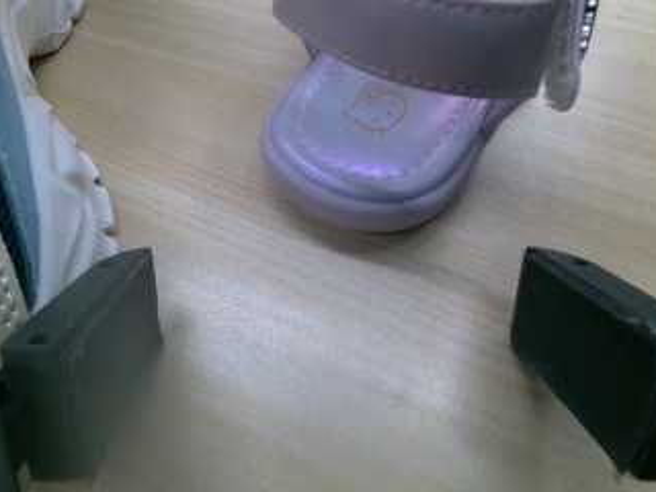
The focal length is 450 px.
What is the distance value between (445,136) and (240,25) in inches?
3.52

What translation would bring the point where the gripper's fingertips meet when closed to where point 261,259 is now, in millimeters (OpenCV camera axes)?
(-18, -3, 0)

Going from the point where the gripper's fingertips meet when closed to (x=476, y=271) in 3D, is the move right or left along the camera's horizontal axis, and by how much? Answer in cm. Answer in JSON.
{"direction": "right", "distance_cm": 3.6}

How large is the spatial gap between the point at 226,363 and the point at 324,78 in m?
0.078

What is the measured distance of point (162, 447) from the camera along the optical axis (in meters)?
0.091

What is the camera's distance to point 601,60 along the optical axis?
154 mm

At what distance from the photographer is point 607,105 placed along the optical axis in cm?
14.4

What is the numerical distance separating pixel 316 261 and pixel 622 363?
6.6cm

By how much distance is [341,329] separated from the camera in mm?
106

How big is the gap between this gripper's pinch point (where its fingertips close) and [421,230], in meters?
0.026

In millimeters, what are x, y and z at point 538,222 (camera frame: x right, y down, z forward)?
(56, -6, 122)

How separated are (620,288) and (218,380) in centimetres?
7.9

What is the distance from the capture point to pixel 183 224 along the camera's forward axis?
0.381ft

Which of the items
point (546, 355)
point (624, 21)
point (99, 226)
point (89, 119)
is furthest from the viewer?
point (624, 21)

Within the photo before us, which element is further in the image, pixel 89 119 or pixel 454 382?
pixel 89 119

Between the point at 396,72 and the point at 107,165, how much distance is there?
0.290 feet

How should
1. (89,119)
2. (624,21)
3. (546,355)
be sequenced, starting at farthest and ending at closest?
1. (624,21)
2. (89,119)
3. (546,355)

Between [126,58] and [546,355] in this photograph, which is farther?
[126,58]

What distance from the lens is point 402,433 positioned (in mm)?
96

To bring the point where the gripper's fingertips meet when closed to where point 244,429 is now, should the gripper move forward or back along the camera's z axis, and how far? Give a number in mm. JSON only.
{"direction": "back", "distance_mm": 19}

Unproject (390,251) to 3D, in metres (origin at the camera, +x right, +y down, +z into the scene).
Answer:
(0.016, 0.001, 0.116)

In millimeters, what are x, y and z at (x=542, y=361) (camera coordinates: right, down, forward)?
(39, 21, 85)

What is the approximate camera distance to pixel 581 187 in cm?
12.9

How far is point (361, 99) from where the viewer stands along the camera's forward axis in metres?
0.117

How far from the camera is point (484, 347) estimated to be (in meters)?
0.106

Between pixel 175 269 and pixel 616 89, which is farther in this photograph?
pixel 616 89
